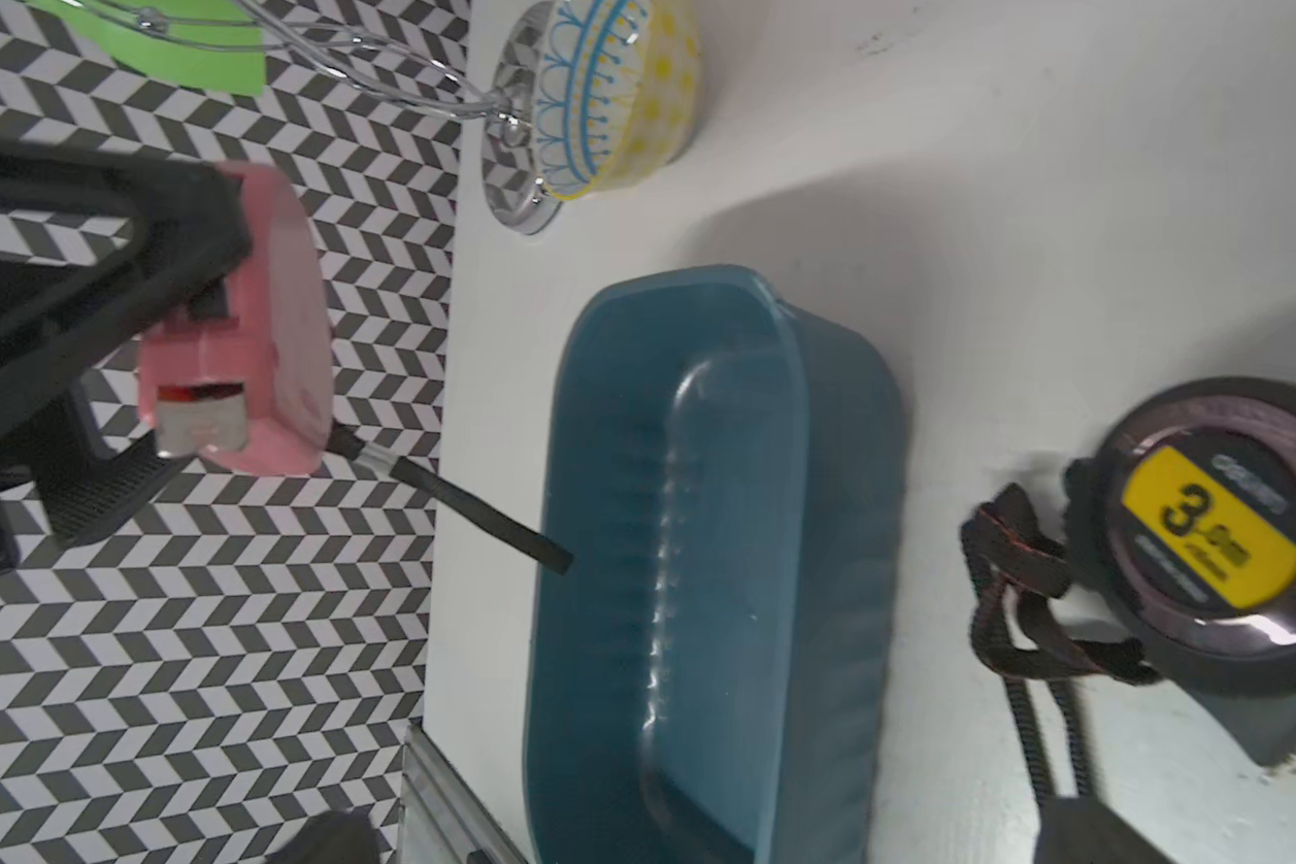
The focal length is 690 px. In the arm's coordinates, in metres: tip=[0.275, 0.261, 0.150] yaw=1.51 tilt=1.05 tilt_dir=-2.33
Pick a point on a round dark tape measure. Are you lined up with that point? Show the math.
Round dark tape measure: pixel (1261, 527)
Spot straight below the gripper: (1114, 689)
Gap right in the image ~ 0.042 m
Gap up in the image ~ 0.040 m
Image right, in the arm's axes = (cos(yaw), sin(yaw)) = (cos(1.51), sin(1.51)) = (0.061, 0.998)
Image up, in the arm's axes = (-sin(yaw), cos(yaw)) = (-0.998, 0.061)
Move = gap right * image right + gap up * image up = 0.042 * (0.061, 0.998) + 0.040 * (-0.998, 0.061) = (-0.037, 0.044) m
Goal = tip + move = (0.275, 0.261) + (-0.037, 0.044) = (0.238, 0.305) m
Distance to move = sqrt((-0.037)**2 + 0.044**2) = 0.057 m
Lined up (within 0.02 m)? 0.057 >= 0.02, so no
